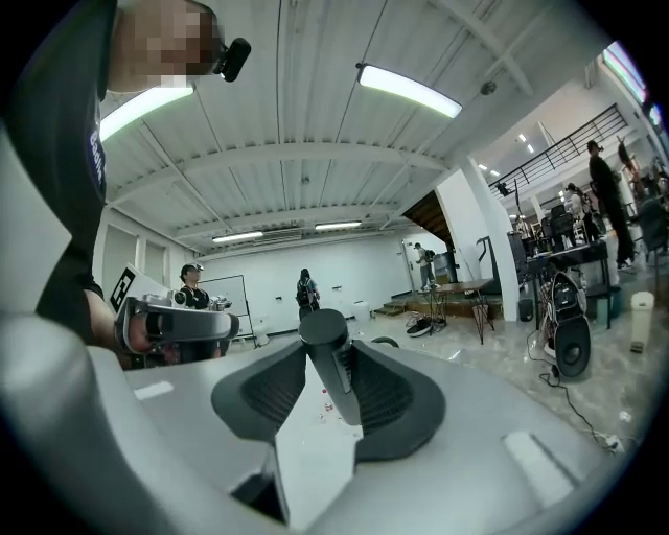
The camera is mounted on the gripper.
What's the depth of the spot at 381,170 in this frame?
Approx. 2.59m.
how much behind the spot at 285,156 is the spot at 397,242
Approx. 3.94m.
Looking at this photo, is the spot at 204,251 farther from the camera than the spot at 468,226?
Yes.
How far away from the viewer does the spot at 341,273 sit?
Approx. 5.07m.
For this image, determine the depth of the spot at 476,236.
Approx. 2.52m.
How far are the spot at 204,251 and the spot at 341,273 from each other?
Approx. 4.34m.
